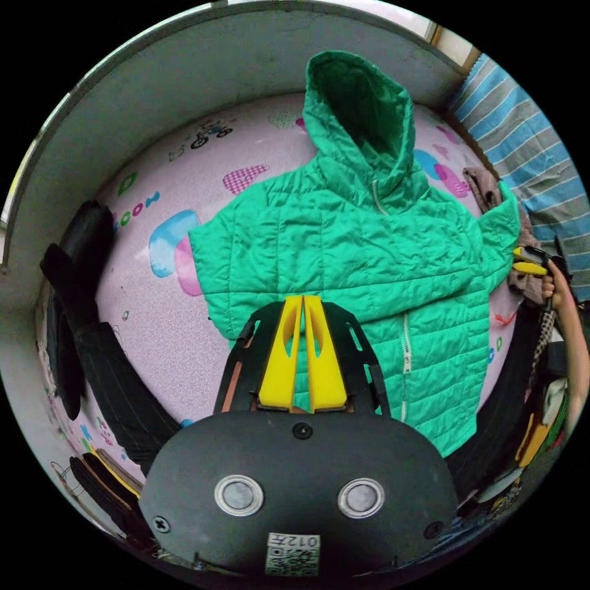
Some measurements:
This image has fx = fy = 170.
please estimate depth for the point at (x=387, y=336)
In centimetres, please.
22.8 cm
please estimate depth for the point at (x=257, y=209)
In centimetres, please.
22.2 cm
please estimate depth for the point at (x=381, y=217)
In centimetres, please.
23.2 cm
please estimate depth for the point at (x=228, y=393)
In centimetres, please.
6.4 cm
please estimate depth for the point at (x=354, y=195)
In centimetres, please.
23.7 cm
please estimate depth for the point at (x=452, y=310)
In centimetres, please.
23.1 cm
